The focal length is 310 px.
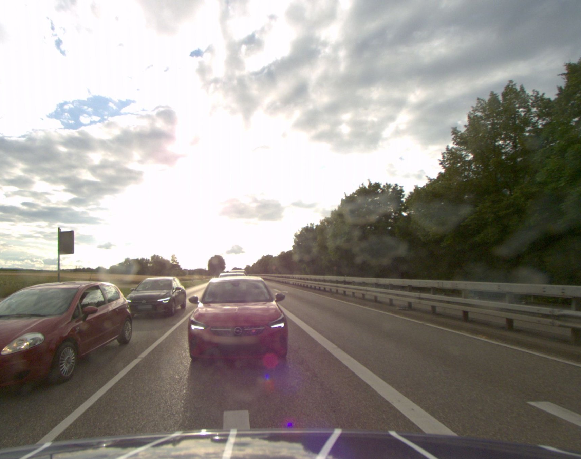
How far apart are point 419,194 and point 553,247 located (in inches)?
338

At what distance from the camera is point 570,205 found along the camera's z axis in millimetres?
16516

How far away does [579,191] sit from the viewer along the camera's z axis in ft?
52.5

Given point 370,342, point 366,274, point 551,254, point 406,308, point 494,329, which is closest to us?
point 370,342

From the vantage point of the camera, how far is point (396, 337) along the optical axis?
298 inches

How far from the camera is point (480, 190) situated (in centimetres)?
2383

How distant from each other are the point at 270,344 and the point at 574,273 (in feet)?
69.0

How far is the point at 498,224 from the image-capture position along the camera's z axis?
2158 centimetres

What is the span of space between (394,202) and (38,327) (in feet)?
141

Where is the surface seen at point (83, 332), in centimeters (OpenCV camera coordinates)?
(-340, 167, 438)

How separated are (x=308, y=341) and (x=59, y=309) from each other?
222 inches

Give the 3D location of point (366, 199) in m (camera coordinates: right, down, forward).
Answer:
(9.24, -3.47, 43.90)

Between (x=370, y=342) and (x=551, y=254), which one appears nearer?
(x=370, y=342)

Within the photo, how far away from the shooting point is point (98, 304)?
518 centimetres

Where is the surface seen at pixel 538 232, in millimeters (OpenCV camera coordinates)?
(13295, 417, 20062)

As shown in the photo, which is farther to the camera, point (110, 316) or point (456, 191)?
point (456, 191)

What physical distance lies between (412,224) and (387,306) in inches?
704

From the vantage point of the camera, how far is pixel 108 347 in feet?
17.4

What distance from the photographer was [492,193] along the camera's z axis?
24566mm

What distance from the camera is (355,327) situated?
8885 millimetres

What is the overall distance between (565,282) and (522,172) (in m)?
6.69

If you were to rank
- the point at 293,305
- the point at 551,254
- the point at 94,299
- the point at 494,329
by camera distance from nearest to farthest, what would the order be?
the point at 94,299
the point at 494,329
the point at 293,305
the point at 551,254

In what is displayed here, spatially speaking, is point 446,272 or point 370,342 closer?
point 370,342
